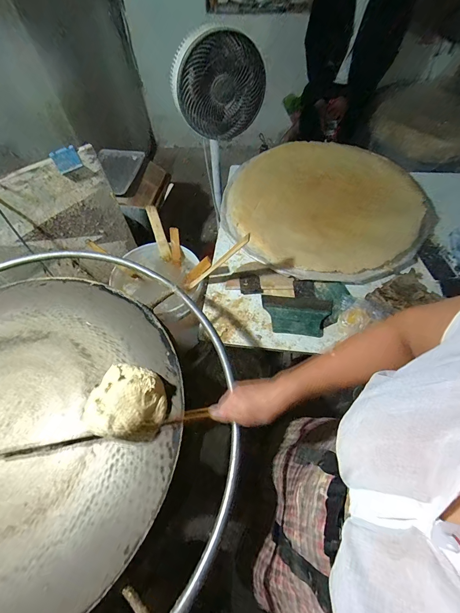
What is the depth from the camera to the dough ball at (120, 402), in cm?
51.7
